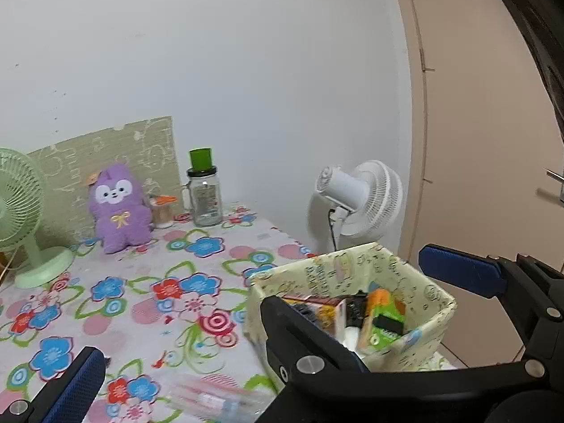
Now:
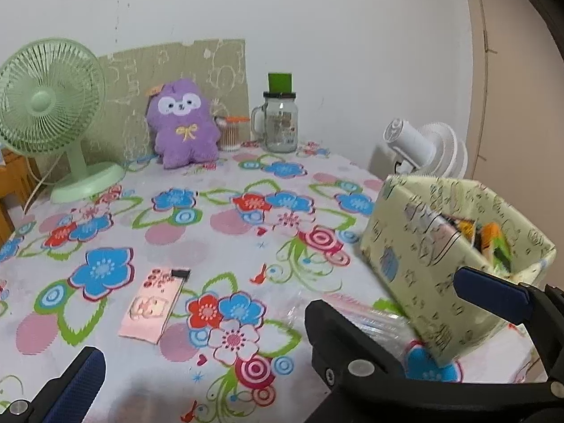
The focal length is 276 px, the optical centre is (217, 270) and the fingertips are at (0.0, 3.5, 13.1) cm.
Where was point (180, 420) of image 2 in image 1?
out of view
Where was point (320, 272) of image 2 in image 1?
[208, 354]
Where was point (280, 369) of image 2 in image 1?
out of view
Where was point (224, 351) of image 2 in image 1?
[127, 420]
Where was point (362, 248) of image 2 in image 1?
[245, 331]
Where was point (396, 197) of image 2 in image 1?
[255, 296]
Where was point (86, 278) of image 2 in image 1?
[41, 363]
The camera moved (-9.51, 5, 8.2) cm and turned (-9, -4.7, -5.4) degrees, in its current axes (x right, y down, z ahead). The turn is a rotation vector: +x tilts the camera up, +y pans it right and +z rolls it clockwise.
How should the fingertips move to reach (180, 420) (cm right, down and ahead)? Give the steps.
Match in image 1: out of view, so can't triangulate
Depth ≈ 16.7 cm
Right of the camera ≈ -2.6 cm
Down from the camera ≈ 10.2 cm
Offset = (right, down, depth) - fingertips = (-2.6, 10.2, 16.7) - (0.0, 3.5, 13.1) = (-2.6, 6.7, 3.6) cm
Would closing now pinch that exact spot? no
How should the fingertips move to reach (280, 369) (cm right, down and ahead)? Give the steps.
Match in image 1: out of view, so can't triangulate
Depth ≈ 19.1 cm
Right of the camera ≈ 4.6 cm
Down from the camera ≈ 7.3 cm
Offset = (right, down, depth) - fingertips = (4.6, 7.3, 19.1) - (0.0, 3.5, 13.1) = (4.6, 3.8, 6.0) cm
Would closing now pinch that exact spot? no
